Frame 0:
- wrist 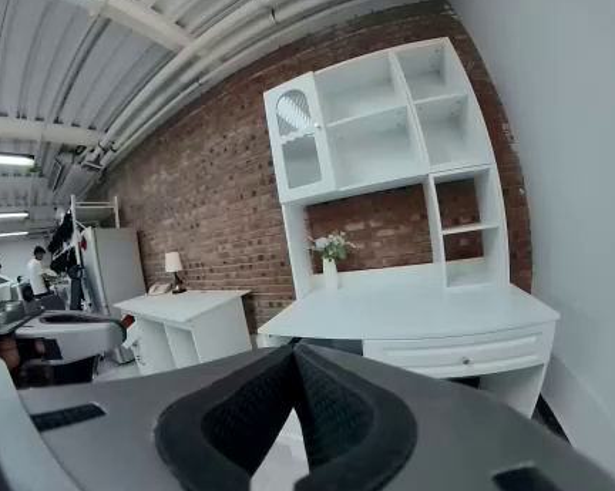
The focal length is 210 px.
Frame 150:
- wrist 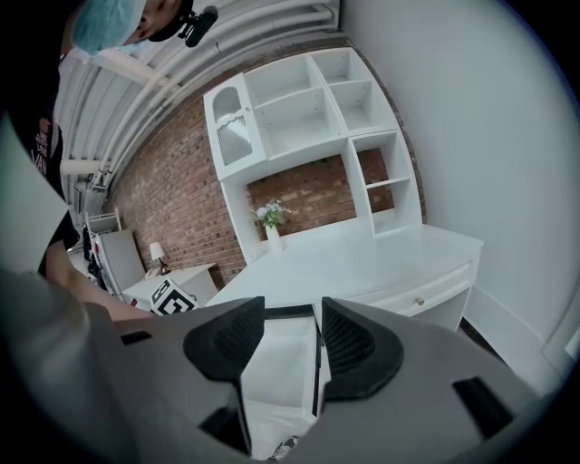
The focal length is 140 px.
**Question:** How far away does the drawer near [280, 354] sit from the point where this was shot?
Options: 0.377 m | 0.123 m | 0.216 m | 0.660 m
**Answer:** 0.377 m

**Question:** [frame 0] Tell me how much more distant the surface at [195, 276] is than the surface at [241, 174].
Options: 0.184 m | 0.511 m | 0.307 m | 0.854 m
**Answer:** 0.307 m

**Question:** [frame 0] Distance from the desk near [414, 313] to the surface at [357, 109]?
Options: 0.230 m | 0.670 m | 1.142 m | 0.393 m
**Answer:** 1.142 m

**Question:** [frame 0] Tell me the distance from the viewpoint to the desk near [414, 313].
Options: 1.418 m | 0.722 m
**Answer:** 0.722 m

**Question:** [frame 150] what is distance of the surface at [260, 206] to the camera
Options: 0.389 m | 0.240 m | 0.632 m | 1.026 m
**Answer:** 1.026 m

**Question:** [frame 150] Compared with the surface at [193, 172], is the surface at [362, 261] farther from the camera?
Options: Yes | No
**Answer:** No

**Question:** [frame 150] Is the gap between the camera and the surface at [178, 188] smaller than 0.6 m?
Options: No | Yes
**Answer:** No

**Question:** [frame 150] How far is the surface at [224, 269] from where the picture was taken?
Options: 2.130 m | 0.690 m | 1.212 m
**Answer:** 1.212 m

